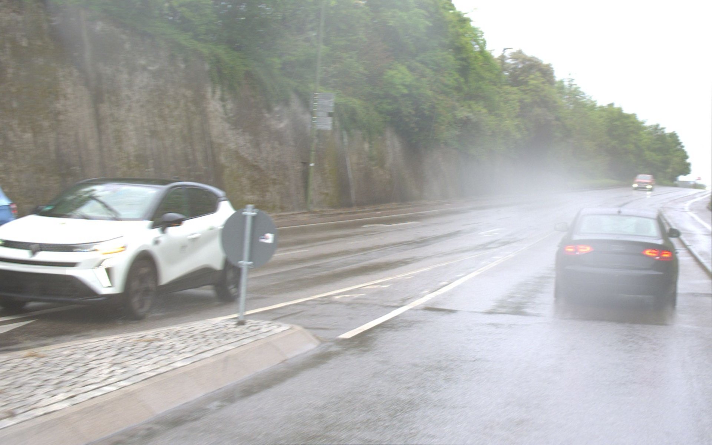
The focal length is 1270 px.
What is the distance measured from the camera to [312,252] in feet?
83.1

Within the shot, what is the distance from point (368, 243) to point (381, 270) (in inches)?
270

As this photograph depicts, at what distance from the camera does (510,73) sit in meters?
69.3

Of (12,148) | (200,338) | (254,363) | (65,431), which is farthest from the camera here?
(12,148)

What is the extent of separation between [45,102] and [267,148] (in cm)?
1180

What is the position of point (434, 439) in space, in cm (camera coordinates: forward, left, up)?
(812, -52, -141)

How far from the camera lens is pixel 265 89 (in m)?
37.6

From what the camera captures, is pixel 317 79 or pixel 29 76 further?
pixel 317 79

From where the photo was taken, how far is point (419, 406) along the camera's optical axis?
370 inches

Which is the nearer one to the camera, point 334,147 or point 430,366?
point 430,366

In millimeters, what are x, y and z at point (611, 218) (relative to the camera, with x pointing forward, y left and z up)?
(17451, -3539, -10)

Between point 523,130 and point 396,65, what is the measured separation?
57.6 feet

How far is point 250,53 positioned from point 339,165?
277 inches

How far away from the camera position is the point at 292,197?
3821 cm

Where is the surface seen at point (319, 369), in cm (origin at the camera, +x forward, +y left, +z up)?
(1072, 29, -127)

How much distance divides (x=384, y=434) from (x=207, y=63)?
87.4 feet

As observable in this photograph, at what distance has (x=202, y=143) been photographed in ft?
107

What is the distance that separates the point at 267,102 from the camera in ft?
124

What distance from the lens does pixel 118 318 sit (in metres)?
13.8

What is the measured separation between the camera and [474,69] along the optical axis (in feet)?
189

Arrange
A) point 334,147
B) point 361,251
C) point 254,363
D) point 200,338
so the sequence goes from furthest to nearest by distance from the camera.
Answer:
point 334,147 → point 361,251 → point 200,338 → point 254,363

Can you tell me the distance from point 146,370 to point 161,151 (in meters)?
21.4

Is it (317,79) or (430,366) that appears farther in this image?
(317,79)
